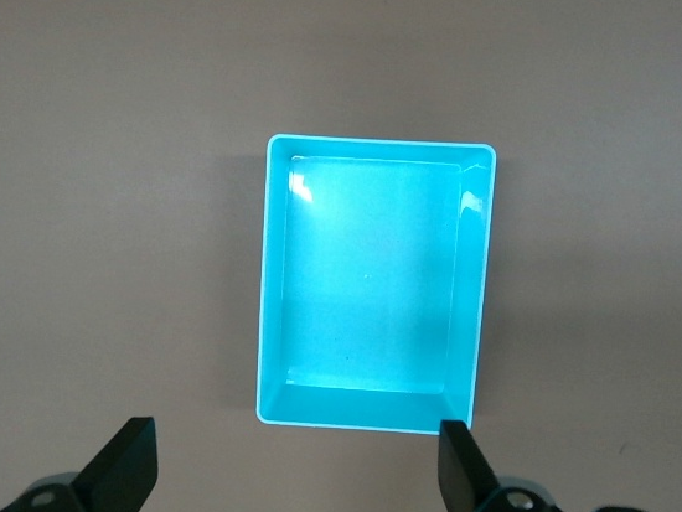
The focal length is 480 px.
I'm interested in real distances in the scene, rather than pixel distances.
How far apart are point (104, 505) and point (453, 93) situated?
1.934ft

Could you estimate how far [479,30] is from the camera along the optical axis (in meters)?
0.598

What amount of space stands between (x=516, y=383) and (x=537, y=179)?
10.51 inches

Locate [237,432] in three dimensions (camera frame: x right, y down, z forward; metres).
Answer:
(-0.141, 0.240, 0.643)

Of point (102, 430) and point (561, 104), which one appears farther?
point (102, 430)

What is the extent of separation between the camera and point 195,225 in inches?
24.40

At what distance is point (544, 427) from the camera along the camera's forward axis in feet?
2.101

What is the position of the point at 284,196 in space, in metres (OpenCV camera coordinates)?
(-0.071, -0.074, 0.602)

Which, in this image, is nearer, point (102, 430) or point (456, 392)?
point (456, 392)

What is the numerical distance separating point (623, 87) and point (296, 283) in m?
0.474

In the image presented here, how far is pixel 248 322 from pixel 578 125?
0.488 metres

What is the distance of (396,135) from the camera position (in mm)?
609

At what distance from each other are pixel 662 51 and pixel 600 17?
8.6 centimetres

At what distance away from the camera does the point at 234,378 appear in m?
0.637

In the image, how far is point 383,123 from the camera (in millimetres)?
608

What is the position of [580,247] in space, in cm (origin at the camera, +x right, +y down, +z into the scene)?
(30.6, -1.1, 62.0)

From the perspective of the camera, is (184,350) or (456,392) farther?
(184,350)

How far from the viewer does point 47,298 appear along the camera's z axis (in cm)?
62.9

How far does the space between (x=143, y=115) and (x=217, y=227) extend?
17.0 centimetres

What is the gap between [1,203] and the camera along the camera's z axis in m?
0.618

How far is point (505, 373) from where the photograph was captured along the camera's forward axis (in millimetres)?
634
